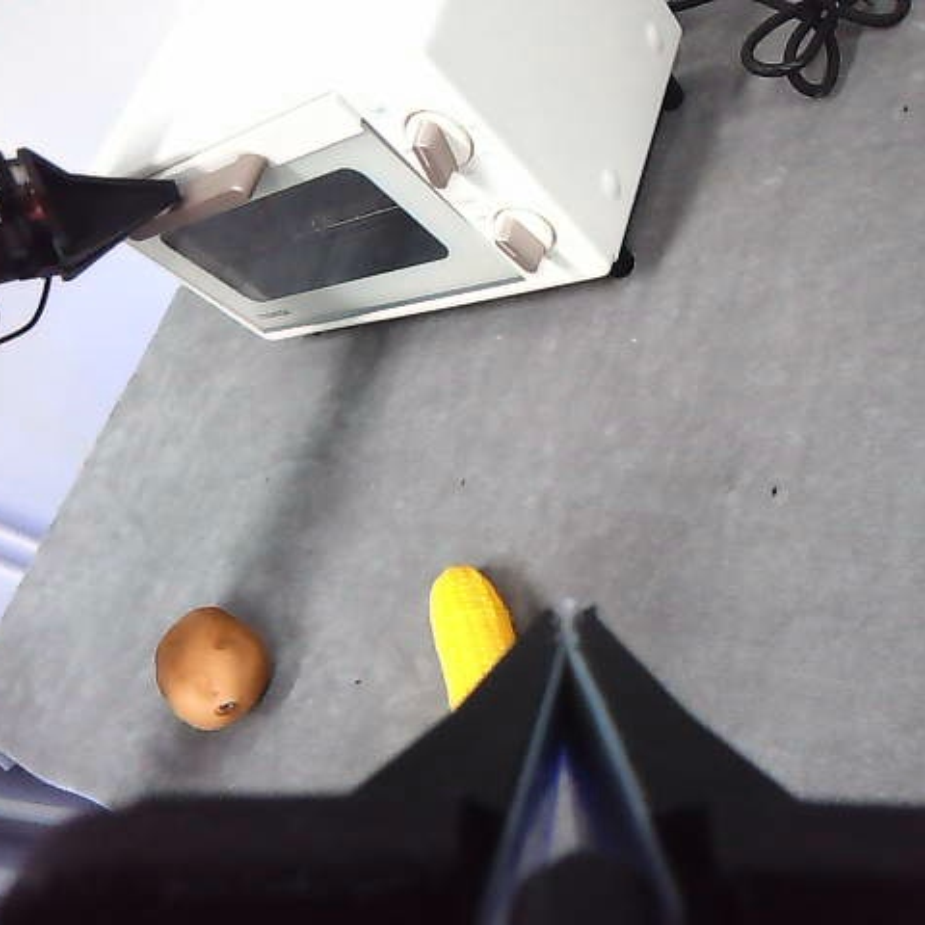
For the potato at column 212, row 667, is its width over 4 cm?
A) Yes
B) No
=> A
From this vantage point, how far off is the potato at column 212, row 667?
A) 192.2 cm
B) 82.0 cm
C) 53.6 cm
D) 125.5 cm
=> C
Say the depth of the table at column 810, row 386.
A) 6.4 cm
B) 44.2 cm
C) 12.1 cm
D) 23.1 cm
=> B
